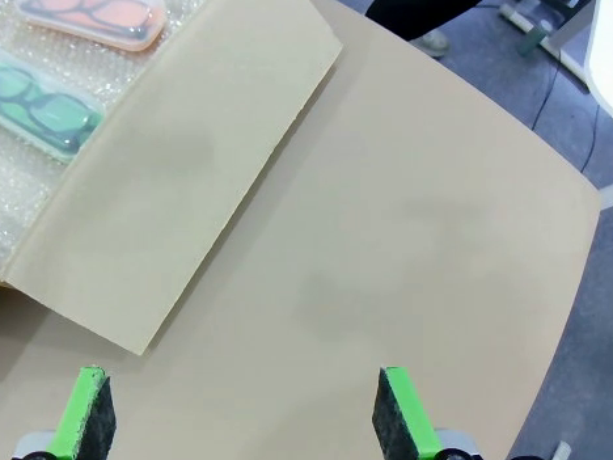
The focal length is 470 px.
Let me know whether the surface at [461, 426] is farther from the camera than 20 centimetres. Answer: yes
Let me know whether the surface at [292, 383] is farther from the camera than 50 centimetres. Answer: no
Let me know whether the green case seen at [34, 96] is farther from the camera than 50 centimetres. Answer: no
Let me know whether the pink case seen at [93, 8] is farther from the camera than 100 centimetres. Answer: no
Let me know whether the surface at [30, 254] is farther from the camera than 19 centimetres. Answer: yes
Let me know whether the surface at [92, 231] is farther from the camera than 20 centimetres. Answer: yes
